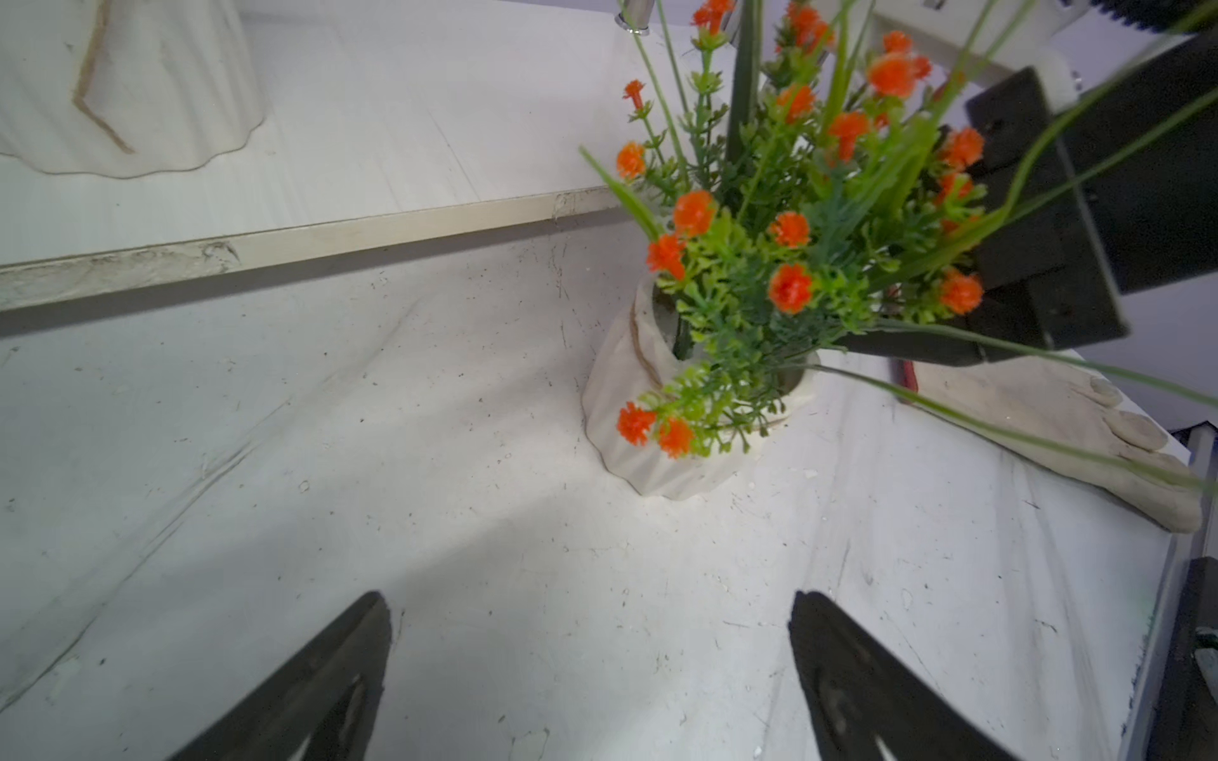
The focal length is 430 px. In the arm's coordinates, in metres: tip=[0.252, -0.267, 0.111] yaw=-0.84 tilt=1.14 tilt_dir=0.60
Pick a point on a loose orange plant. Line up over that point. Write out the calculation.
Loose orange plant: at (660, 421)
Going straight down, the gripper lands at: (533, 663)
Offset right in the image: about 0.020 m
Offset up in the image: about 0.052 m
Image right, in the arm's axes = (cos(yaw), sin(yaw)) = (cos(-0.84), sin(-0.84)) = (0.667, -0.745)
Image up, in the arm's axes = (-sin(yaw), cos(yaw)) = (0.745, 0.667)
Move = offset right * image right + offset up * image up = 0.020 * (0.667, -0.745) + 0.052 * (0.745, 0.667) = (0.052, 0.020) m
Goal = tip + move = (0.252, -0.267) + (0.052, 0.020) = (0.304, -0.247) m
Distance to move = sqrt(0.052^2 + 0.020^2) = 0.056 m
Lined up before the move (within 0.02 m)? 0.056 >= 0.02, so no
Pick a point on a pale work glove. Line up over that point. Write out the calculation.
Pale work glove: at (1067, 429)
Going straight down, the gripper lands at: (533, 663)
Offset right in the image: about 0.388 m
Offset up in the image: about 0.147 m
Image right, in the arm's axes = (cos(yaw), sin(yaw)) = (cos(-0.84), sin(-0.84)) = (0.667, -0.745)
Image up, in the arm's axes = (-sin(yaw), cos(yaw)) = (0.745, 0.667)
Move = offset right * image right + offset up * image up = 0.388 * (0.667, -0.745) + 0.147 * (0.745, 0.667) = (0.368, -0.191) m
Goal = tip + move = (0.252, -0.267) + (0.368, -0.191) = (0.620, -0.458) m
Distance to move = sqrt(0.368^2 + (-0.191)^2) = 0.415 m
Lined up before the move (within 0.02 m)? 0.415 >= 0.02, so no
